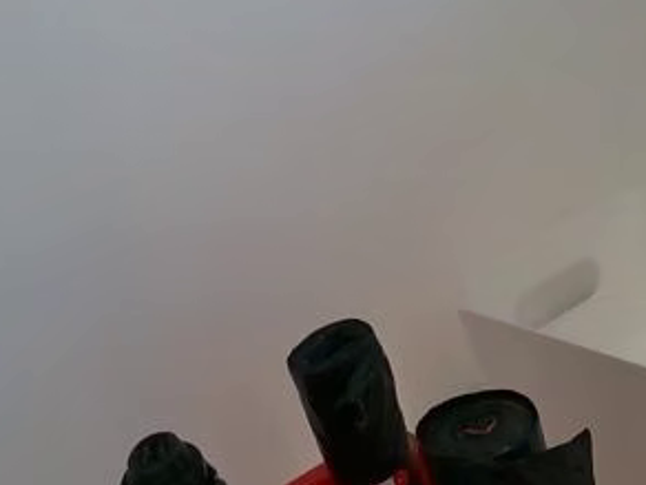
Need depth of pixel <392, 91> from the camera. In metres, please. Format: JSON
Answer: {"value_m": 0.579}
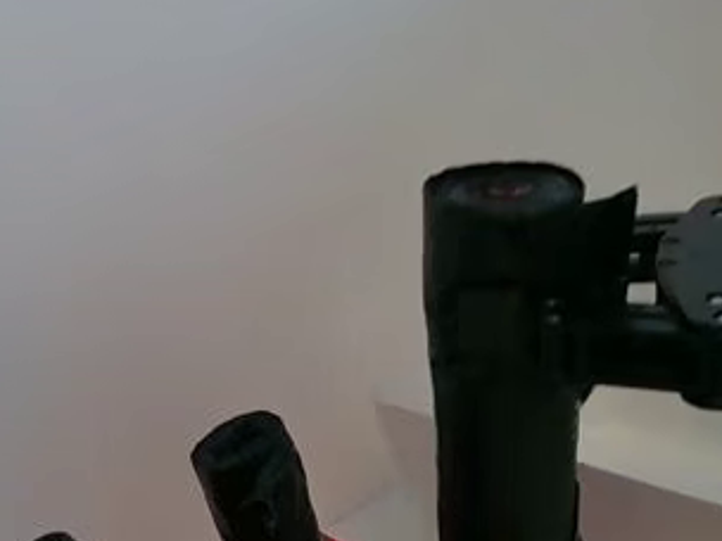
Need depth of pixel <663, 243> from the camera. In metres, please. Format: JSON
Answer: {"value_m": 0.285}
